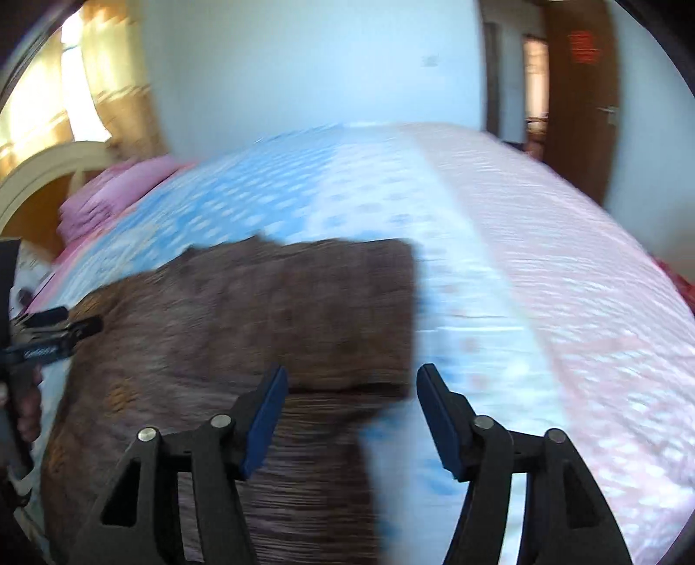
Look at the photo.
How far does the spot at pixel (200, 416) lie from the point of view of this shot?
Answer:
0.16 m.
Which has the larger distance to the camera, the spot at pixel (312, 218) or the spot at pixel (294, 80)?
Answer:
The spot at pixel (294, 80).
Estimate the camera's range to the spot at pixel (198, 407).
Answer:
0.17 m.
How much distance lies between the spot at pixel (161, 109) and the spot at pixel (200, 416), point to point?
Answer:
2.26 m.
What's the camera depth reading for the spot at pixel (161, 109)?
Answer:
1.23 m.
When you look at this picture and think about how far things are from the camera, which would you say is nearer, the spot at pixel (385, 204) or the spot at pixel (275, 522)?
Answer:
The spot at pixel (275, 522).
